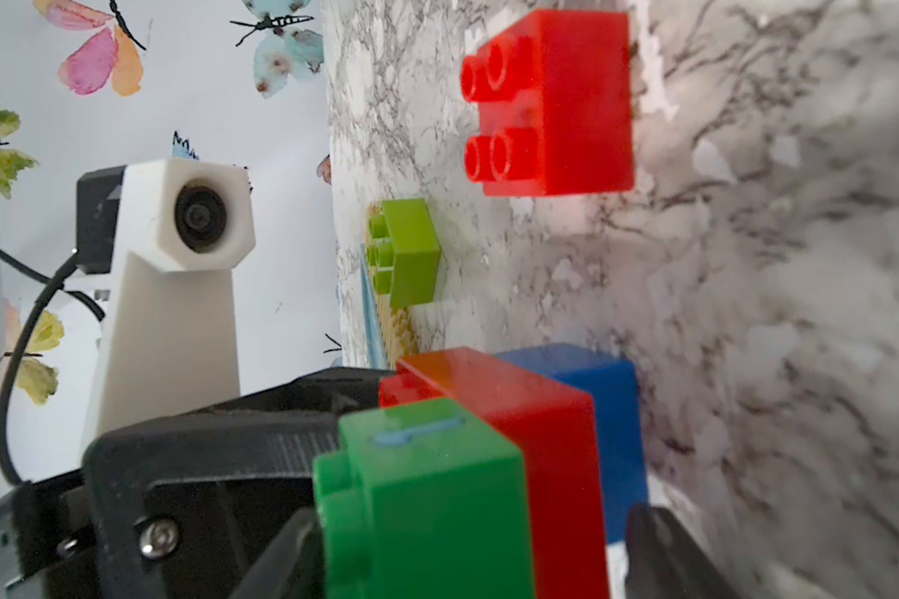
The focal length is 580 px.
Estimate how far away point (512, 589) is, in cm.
7.0
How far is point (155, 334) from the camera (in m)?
0.168
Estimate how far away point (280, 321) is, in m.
0.665
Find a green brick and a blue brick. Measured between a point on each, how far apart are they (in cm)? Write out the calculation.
Green brick: at (422, 502), depth ≈ 6.9 cm
Blue brick: at (606, 376), depth ≈ 11.3 cm
Difference in the image plane ≈ 3.3 cm
Depth difference = 11.3 − 6.9 = 4.4 cm
Distance = √(difference in the image plane² + depth difference²) = √(3.3² + 4.4²) = 5.5 cm
